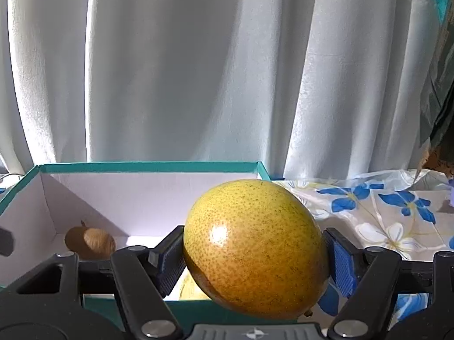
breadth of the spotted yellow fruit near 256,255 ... 2.1 inches
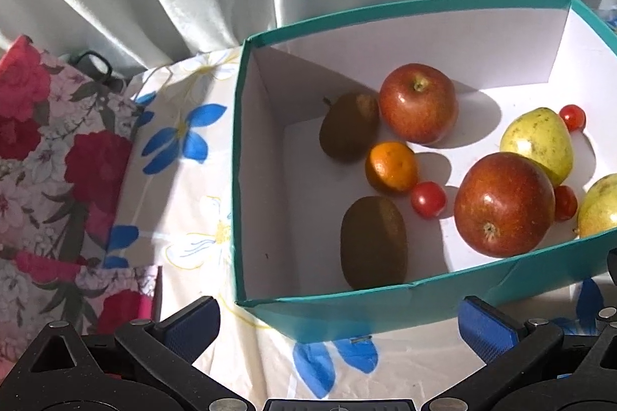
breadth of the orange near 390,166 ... 1.5 inches
